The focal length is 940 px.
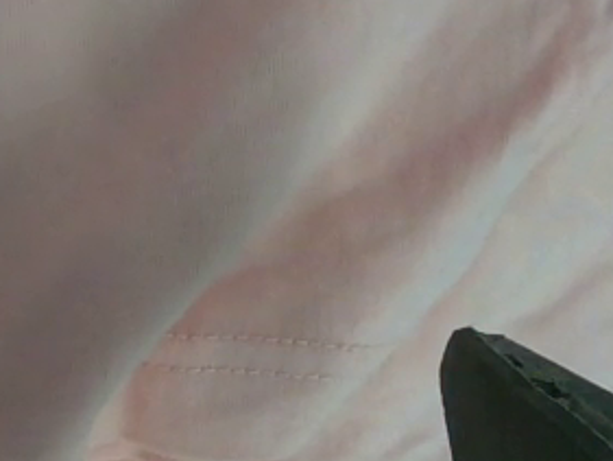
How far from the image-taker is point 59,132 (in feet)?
0.51

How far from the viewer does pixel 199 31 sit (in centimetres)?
16.1

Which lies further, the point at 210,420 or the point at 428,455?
the point at 428,455

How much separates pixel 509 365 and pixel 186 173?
0.235 feet

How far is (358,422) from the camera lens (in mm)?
223

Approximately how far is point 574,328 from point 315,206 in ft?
0.31

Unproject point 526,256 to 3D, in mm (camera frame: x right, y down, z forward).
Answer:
(51, 6, 230)

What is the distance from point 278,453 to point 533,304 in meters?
0.07

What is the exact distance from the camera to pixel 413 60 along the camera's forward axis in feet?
0.61

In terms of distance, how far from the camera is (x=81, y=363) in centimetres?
17.4

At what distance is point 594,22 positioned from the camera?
0.21 meters

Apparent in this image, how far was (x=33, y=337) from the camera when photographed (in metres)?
0.17

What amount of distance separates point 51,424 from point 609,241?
0.14 metres

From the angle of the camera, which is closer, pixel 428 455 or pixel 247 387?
pixel 247 387

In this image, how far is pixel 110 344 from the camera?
0.578ft

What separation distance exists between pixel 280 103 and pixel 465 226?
0.06 metres

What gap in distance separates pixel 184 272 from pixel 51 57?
1.95 inches

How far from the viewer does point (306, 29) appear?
17.2 cm

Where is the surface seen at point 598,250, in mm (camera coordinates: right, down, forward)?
(71, 5, 243)

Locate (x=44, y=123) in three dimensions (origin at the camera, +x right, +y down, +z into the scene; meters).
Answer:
(-0.044, -0.018, 0.153)
